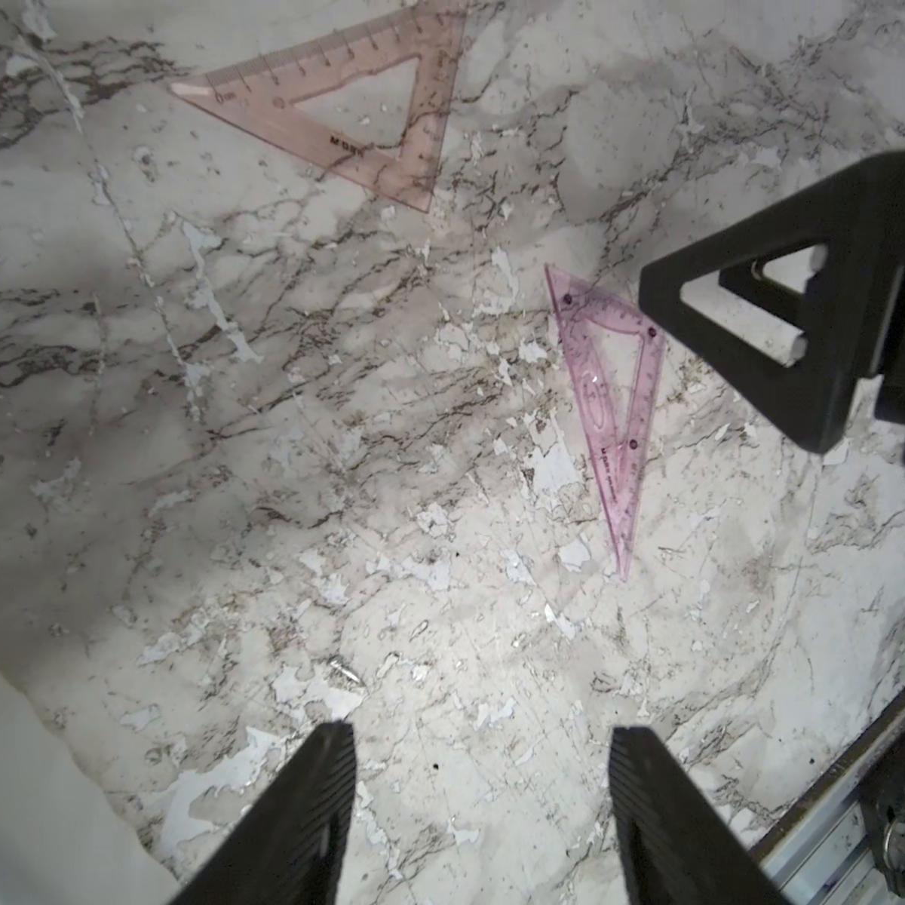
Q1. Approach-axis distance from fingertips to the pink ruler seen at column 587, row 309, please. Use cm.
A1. 16.5 cm or so.

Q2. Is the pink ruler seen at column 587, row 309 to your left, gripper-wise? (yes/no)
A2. No

